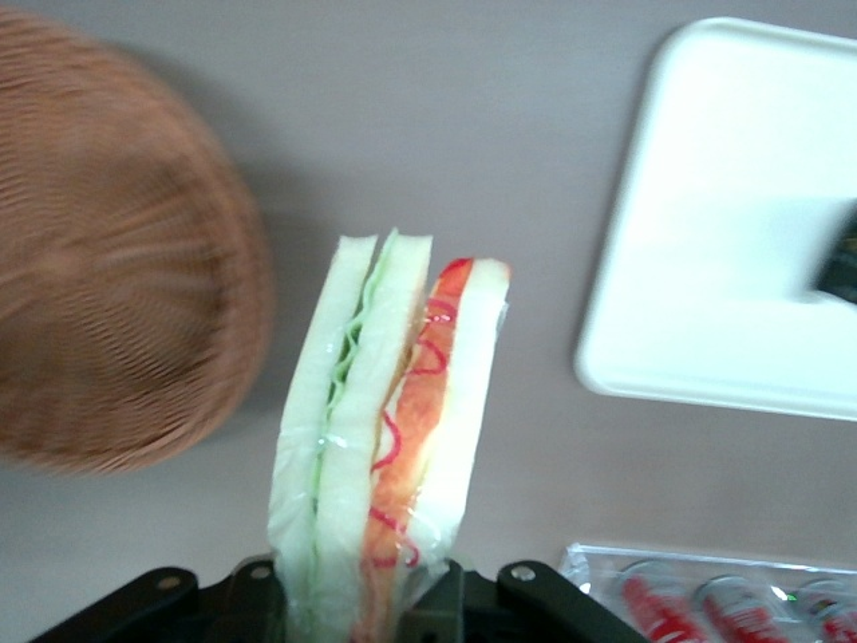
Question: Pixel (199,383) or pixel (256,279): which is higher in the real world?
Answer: Pixel (256,279)

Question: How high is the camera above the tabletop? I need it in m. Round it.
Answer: ~0.37 metres

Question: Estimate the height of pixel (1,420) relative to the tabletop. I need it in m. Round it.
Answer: ~0.03 metres

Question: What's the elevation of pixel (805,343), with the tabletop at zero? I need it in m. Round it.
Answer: ~0.00 metres

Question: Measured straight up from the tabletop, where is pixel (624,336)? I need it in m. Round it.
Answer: ~0.00 metres

